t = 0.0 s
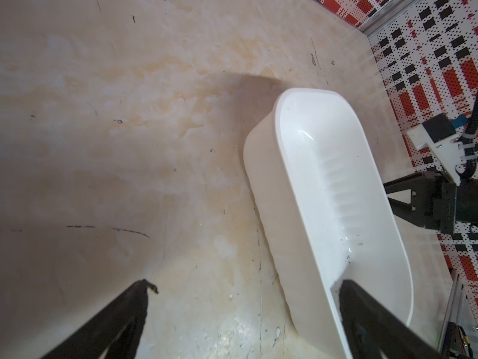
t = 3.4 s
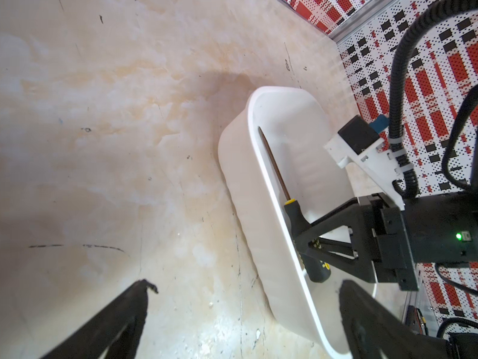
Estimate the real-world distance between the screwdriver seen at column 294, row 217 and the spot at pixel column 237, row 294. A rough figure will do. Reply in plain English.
It's about 99mm.
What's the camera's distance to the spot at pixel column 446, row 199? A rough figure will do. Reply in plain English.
It's about 166mm away.
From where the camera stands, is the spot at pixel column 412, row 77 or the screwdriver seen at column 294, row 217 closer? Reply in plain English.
It's the screwdriver seen at column 294, row 217.
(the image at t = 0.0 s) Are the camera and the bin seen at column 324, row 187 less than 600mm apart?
yes
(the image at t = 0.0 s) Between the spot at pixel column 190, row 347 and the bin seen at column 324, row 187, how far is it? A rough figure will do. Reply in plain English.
It comes to 233mm.
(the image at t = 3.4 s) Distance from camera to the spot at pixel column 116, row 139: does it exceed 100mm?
yes
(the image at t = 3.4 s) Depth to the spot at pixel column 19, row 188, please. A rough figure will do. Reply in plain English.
I'd estimate 120mm.
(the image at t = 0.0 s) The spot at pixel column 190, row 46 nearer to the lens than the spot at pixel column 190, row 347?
no
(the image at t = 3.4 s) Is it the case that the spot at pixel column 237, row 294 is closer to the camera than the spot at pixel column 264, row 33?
yes
